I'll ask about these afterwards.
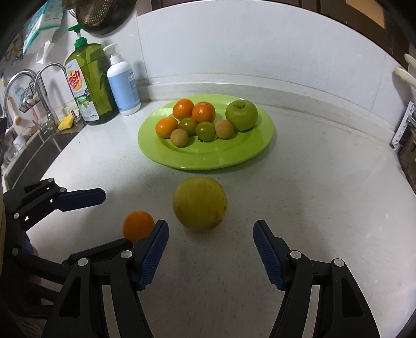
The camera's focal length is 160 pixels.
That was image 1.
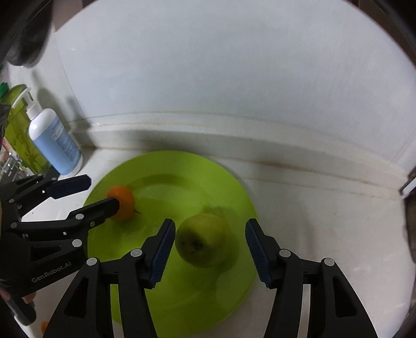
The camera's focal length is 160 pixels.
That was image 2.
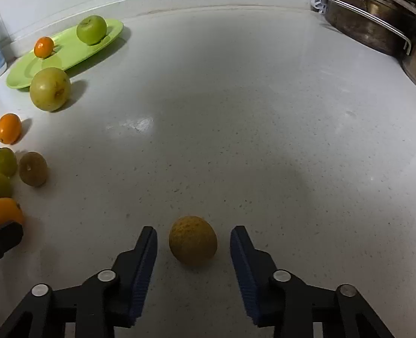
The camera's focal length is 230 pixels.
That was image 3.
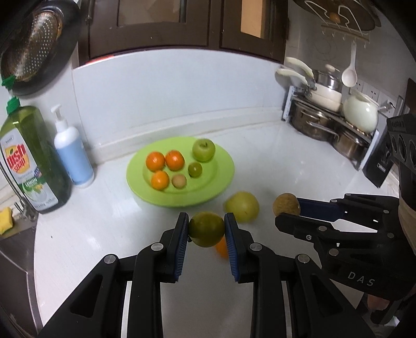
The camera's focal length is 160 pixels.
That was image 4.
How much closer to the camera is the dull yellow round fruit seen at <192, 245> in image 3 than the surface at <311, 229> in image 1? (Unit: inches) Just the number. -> 1.1
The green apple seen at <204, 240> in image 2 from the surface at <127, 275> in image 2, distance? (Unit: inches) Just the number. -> 2.8
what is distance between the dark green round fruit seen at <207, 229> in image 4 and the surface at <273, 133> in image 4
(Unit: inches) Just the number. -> 19.8
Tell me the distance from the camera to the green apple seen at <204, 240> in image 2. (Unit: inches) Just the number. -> 4.7
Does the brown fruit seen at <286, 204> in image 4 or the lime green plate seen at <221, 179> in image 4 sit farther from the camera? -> lime green plate
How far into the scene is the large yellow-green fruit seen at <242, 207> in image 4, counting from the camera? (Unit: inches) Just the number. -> 8.6
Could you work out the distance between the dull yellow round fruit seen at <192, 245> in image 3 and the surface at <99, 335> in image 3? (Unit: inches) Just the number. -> 2.7
